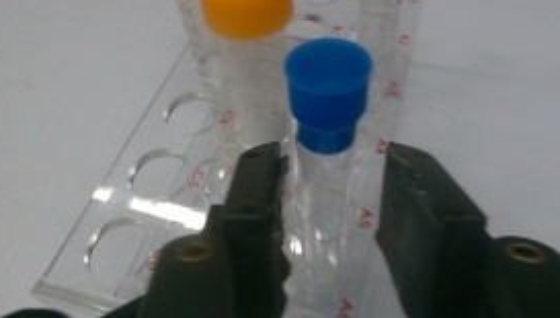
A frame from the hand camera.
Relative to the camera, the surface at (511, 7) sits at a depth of 26.7 cm.
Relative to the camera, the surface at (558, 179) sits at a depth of 19.5 cm.
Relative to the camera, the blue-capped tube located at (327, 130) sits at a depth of 8.7 cm.
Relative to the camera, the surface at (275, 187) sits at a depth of 8.4 cm.
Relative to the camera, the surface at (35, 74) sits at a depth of 26.5 cm.
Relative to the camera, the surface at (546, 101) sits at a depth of 22.2 cm.
